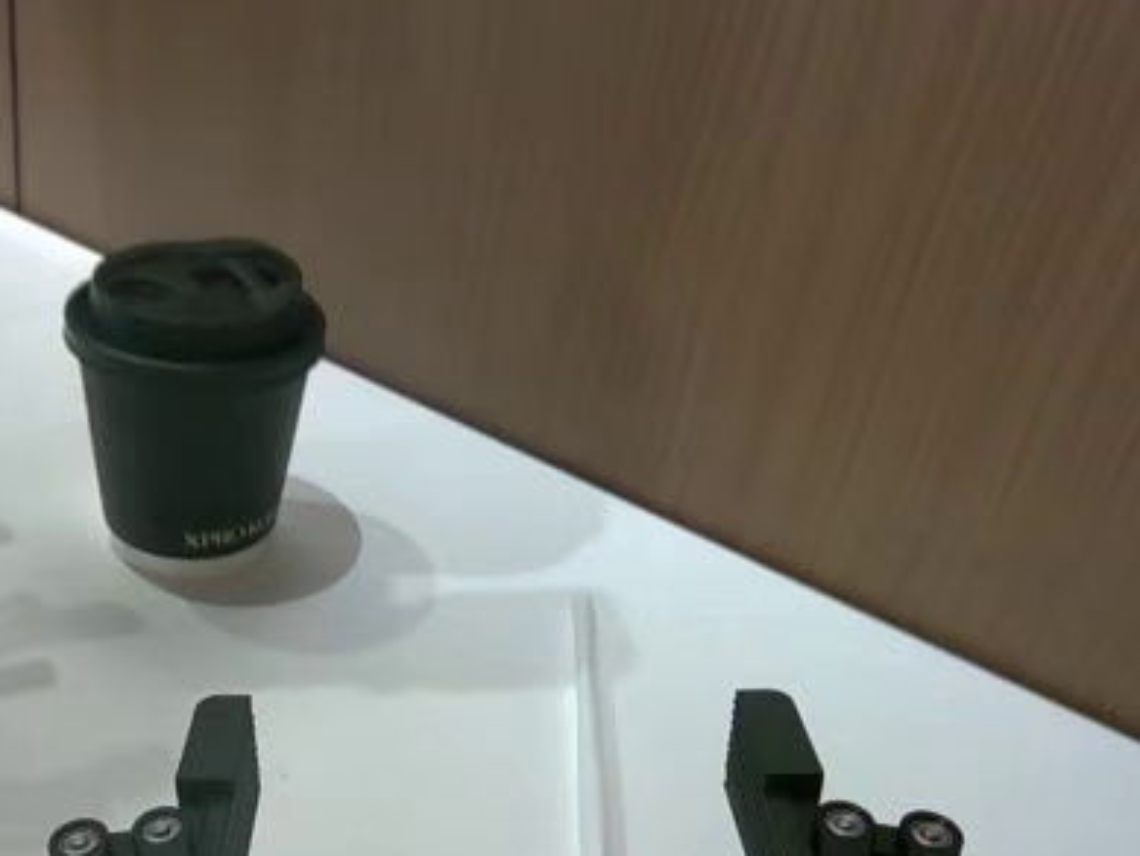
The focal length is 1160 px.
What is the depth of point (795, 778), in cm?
15.0
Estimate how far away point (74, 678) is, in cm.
37.4
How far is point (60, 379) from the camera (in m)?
0.540
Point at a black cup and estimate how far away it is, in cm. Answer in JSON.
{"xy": [197, 338], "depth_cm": 36.5}
